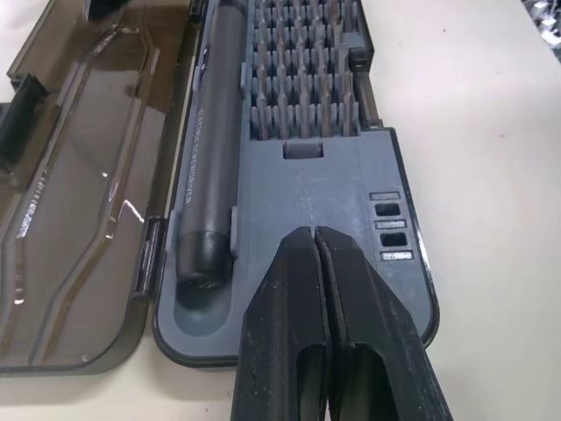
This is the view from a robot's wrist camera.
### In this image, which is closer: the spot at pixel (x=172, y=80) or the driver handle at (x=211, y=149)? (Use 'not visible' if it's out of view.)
The driver handle at (x=211, y=149)

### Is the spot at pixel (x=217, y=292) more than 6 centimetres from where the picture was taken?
Yes

